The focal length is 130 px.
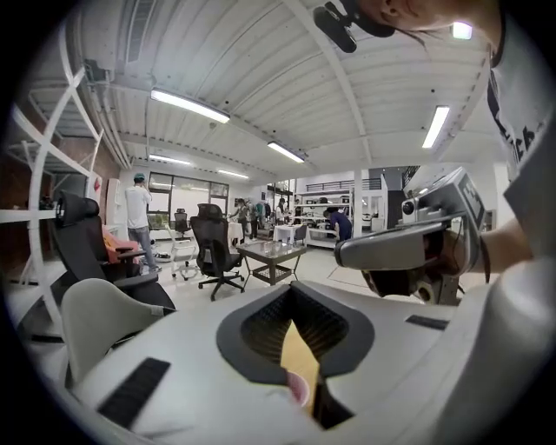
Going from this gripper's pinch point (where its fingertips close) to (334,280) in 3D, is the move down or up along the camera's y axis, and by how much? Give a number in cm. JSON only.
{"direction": "down", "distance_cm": 96.4}

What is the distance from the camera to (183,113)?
157.6 cm

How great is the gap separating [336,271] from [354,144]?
2873 mm

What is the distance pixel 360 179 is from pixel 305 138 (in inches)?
80.48

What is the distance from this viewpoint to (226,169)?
13.921ft

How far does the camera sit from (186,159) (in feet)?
10.309

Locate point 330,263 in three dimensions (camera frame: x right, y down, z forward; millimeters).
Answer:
(966, 992, 2697)

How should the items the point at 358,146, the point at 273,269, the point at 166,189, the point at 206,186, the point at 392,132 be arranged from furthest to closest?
the point at 206,186 → the point at 166,189 → the point at 358,146 → the point at 392,132 → the point at 273,269

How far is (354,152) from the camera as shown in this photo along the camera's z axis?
3.060m

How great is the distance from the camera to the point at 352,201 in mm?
3381

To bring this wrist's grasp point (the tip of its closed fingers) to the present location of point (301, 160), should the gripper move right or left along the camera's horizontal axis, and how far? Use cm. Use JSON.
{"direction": "right", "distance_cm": 37.6}

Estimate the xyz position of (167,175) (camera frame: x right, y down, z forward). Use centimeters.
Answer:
(-404.0, -147.6, 341.0)

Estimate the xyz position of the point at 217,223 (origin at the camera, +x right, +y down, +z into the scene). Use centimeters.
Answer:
(-72.5, 5.5, 128.5)

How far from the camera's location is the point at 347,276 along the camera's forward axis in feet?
6.763

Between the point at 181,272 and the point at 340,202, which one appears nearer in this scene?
the point at 181,272

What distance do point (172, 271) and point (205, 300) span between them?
3.000 ft

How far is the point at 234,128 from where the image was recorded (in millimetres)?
2054

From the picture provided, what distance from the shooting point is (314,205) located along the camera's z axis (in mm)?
3996

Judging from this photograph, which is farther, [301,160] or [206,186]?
[206,186]

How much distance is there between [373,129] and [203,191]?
5440 mm

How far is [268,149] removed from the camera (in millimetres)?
3174

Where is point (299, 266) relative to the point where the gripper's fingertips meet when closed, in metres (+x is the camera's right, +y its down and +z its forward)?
(0.255, 0.920, 2.446)

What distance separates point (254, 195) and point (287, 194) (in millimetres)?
1448

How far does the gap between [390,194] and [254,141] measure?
823.4 cm

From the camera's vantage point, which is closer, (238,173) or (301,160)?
(301,160)

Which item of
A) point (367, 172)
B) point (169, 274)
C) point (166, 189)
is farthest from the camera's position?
point (367, 172)

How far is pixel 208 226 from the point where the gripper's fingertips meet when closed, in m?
1.453
